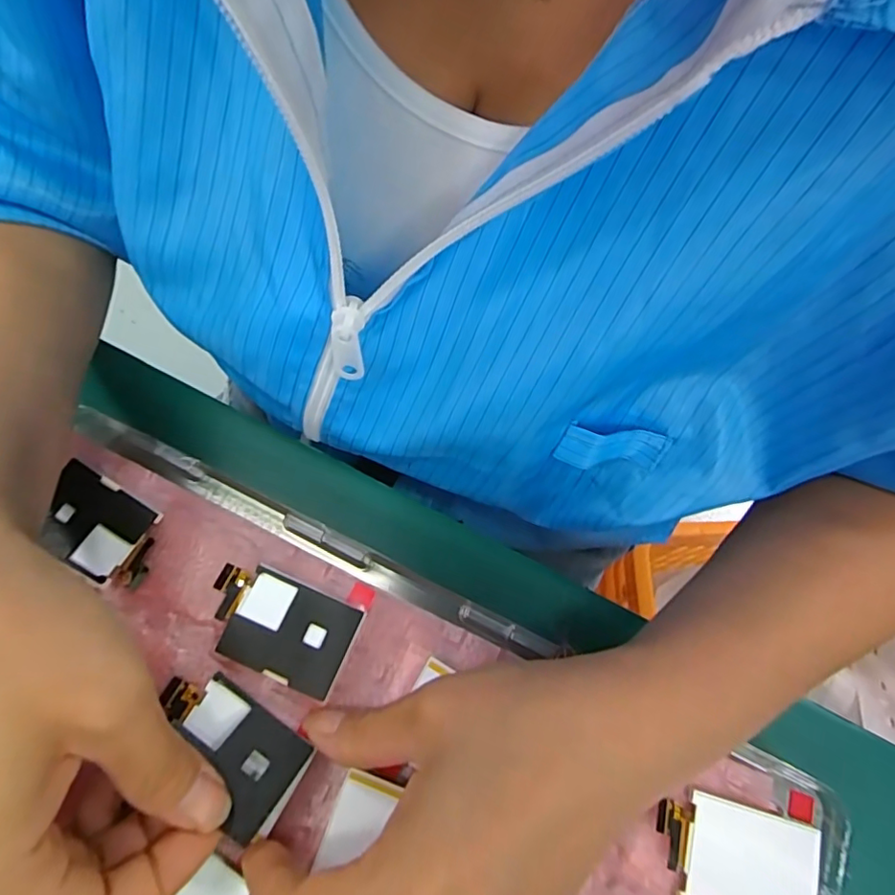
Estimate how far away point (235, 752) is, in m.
0.189
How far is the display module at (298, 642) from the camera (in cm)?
21.1
